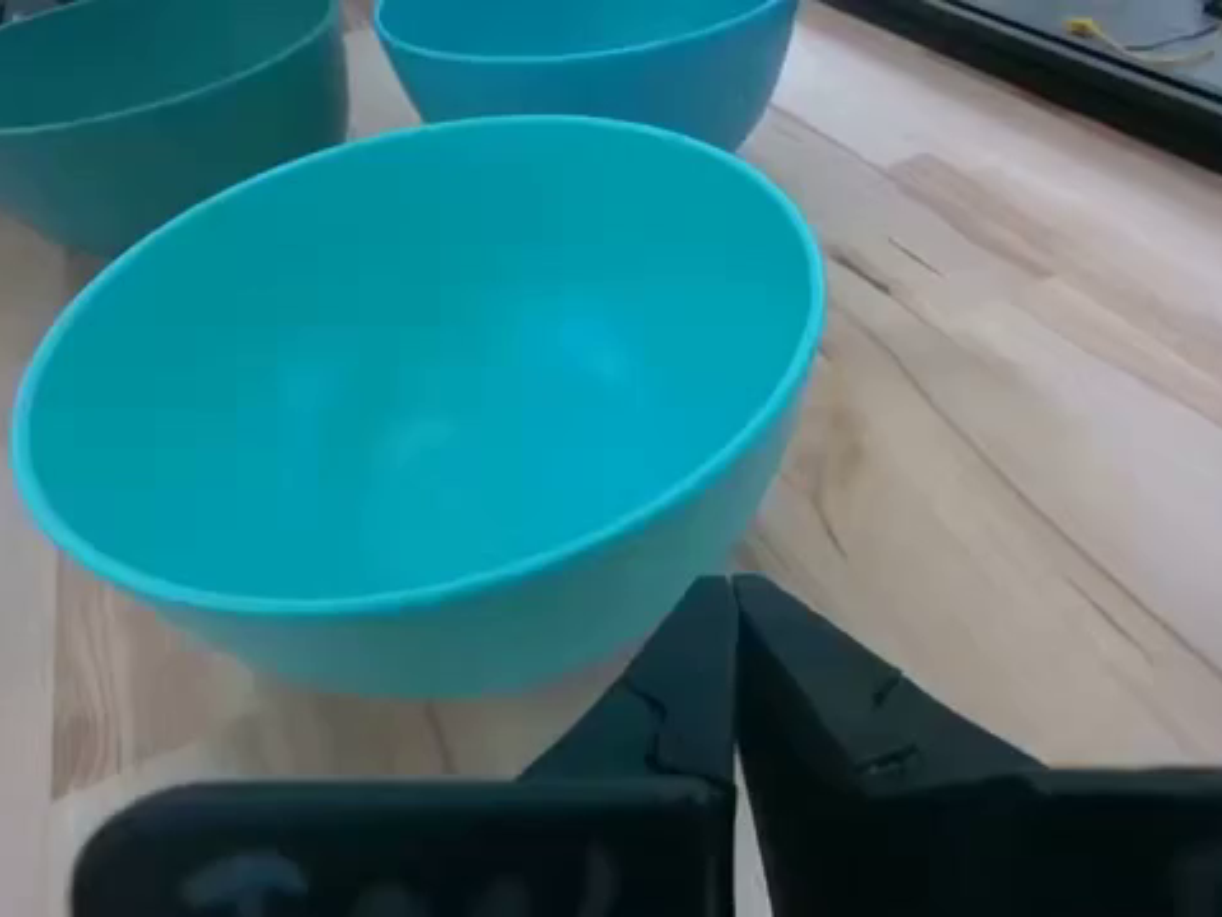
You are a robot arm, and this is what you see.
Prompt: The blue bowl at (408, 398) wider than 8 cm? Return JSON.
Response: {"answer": true}

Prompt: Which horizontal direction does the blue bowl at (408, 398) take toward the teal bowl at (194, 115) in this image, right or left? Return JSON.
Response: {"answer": "left"}

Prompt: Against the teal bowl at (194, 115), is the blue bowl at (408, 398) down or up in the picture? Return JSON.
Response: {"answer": "down"}

